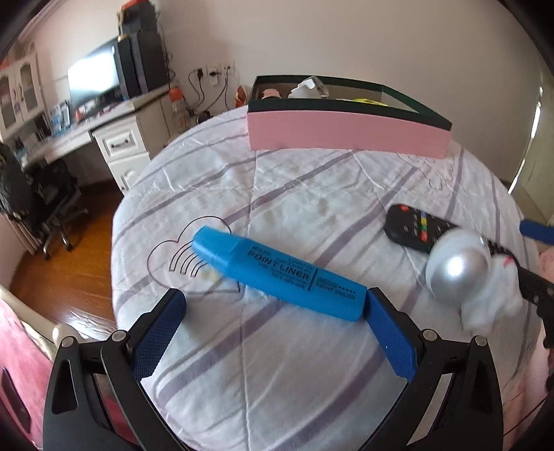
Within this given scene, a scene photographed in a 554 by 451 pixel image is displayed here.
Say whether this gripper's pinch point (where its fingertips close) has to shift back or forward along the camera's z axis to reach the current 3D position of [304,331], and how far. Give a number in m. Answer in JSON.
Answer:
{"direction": "back", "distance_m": 0.034}

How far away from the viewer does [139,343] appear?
60mm

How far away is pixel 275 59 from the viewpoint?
97.0 cm

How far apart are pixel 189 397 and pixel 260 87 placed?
45.4 centimetres

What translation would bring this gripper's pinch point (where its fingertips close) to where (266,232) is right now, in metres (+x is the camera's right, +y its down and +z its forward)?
(-0.004, -0.032, 0.012)

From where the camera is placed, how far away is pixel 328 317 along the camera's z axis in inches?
3.96

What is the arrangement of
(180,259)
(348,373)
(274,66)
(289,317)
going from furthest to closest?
(274,66)
(180,259)
(289,317)
(348,373)

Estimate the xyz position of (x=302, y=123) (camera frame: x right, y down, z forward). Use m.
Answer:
(0.032, -0.114, 0.211)

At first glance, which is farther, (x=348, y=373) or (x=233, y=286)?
(x=233, y=286)

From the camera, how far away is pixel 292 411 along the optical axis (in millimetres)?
69

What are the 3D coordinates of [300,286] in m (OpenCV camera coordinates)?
(0.013, 0.028, 0.100)

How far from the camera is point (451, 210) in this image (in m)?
0.154

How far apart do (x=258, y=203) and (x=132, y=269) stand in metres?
0.107

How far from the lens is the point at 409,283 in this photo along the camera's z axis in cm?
10.9

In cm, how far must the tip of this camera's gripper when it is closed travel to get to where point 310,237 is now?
3.9

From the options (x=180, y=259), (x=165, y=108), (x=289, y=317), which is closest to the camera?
(x=289, y=317)

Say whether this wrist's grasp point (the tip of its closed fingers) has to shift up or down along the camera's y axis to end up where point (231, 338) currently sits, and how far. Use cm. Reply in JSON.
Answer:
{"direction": "down", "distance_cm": 2.0}

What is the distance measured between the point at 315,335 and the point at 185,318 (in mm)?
69

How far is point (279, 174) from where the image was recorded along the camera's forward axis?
0.190m

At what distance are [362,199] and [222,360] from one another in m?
0.152

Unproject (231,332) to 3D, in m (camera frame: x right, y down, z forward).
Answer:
(-0.021, 0.052, 0.098)

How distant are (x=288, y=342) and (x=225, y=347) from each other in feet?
0.102

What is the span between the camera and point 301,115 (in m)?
0.203

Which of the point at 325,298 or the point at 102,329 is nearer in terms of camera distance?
the point at 325,298

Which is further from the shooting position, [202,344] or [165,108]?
[165,108]

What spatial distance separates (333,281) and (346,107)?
192mm

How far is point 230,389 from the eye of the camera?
0.254ft
